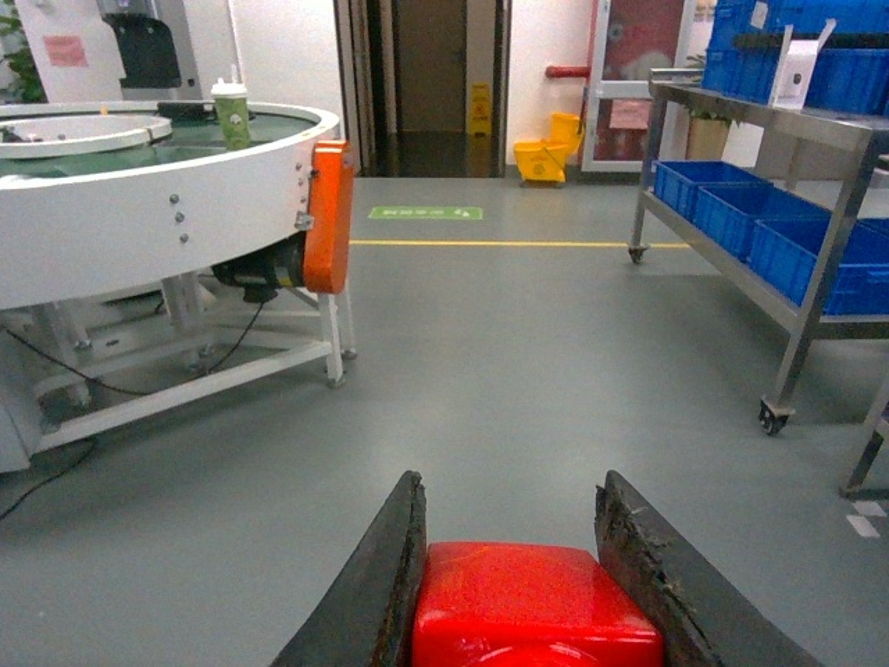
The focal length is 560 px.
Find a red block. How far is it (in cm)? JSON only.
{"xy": [502, 605], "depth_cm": 7.6}
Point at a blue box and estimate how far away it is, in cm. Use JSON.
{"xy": [727, 214], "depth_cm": 206.7}
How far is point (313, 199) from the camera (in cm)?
159.5
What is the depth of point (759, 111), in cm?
182.1
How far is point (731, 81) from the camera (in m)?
2.270
